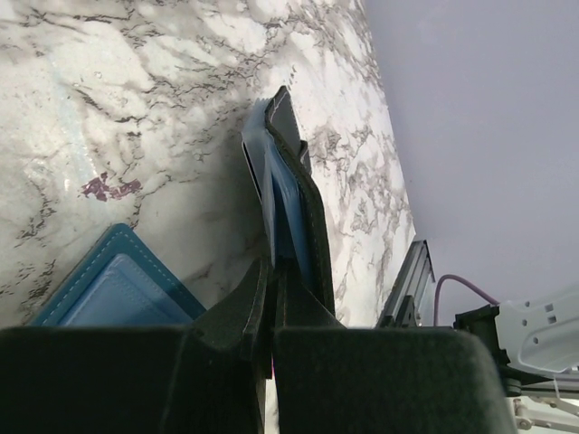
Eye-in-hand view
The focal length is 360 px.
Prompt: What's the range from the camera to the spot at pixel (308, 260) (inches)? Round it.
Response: Close to 5 in.

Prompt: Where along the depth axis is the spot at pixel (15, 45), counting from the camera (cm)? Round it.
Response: Looks like 12 cm.

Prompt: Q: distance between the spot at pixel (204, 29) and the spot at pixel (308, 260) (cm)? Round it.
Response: Straight line: 16 cm.

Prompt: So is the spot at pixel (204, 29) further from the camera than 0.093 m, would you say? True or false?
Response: true

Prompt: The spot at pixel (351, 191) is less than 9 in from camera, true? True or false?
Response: false

